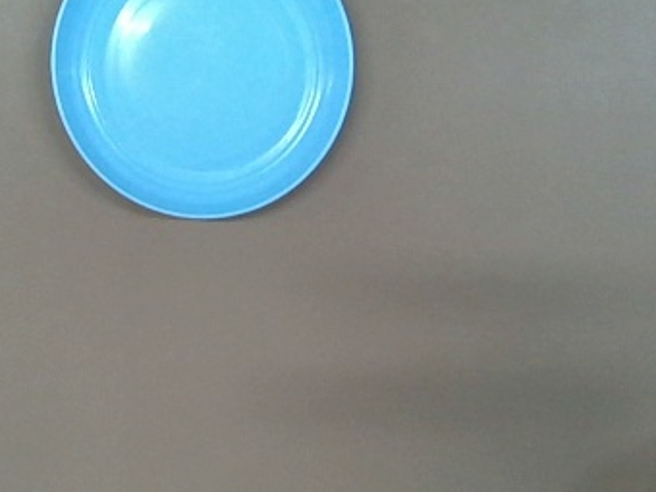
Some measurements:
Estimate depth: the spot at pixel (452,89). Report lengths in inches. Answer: 21.2 inches.
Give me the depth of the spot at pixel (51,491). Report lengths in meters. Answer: 0.546 meters.
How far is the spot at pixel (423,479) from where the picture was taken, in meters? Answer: 0.589 meters.
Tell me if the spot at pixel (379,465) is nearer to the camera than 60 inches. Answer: Yep.
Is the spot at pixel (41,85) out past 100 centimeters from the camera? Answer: Nope.
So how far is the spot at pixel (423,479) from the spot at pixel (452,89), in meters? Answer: 0.294 meters.
